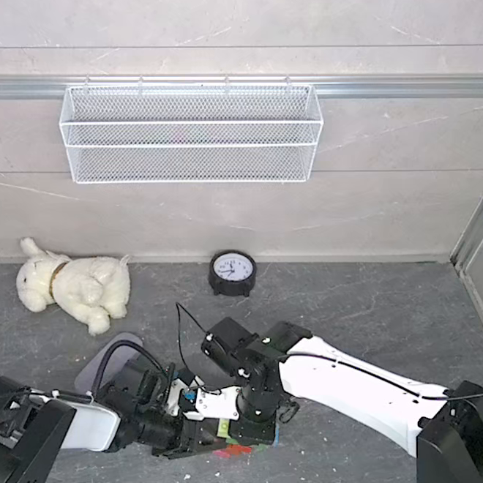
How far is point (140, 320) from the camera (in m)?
1.12
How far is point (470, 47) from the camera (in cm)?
89.6
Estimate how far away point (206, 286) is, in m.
1.18
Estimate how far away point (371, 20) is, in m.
0.86
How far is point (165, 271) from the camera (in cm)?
121.3
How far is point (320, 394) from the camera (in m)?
0.60
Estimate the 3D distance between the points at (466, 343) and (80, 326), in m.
0.79
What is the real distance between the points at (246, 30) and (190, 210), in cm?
38.7
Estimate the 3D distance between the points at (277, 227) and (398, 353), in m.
0.37
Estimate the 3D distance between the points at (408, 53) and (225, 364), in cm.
62.7
